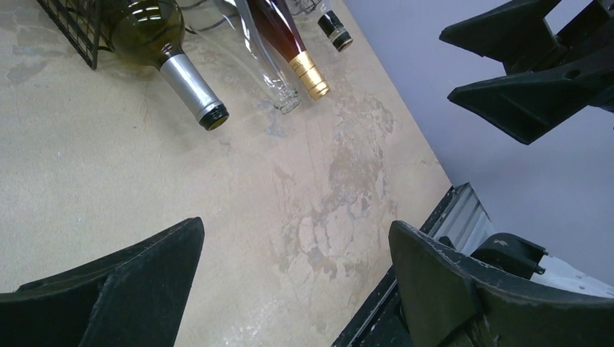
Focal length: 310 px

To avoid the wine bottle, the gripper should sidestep right.
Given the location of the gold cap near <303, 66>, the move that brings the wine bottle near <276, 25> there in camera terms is 36 millimetres right, 50 millimetres down and 12 millimetres forward.
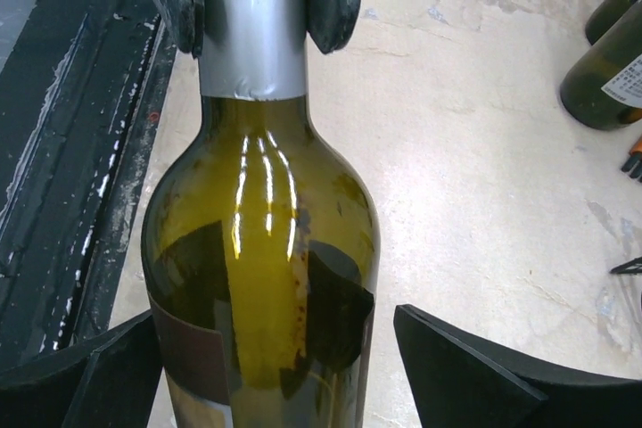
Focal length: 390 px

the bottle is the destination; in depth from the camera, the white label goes closer
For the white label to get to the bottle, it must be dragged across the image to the left.
